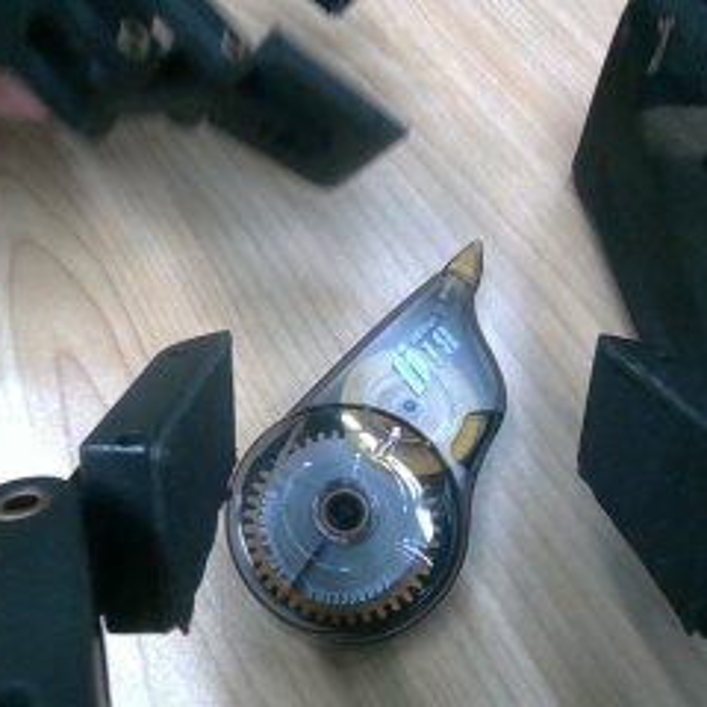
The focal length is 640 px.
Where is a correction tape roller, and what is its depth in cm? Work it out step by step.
Pixel: (357, 472)
Edge pixels: (261, 603), (499, 375)
Span in the image = √((499 - 261)² + (603 - 375)²) = 330 px
True span ≈ 7.2 cm
Depth = focal length × true span / span in the image = 640 × 7.2 / 330 = 14.0 cm
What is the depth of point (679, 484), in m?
0.076
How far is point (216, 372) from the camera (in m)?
0.091
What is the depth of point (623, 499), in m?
0.088
